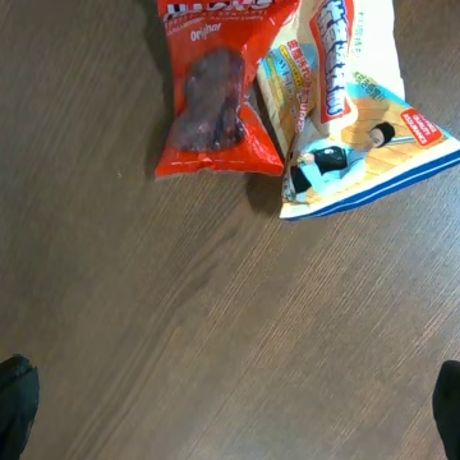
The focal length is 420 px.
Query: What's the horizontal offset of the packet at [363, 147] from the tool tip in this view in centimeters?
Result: Right 8.9 cm.
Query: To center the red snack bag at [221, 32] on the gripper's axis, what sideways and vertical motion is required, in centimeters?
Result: Left 1.0 cm; up 7.6 cm.
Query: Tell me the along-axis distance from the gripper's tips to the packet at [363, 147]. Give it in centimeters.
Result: Around 21.6 cm.
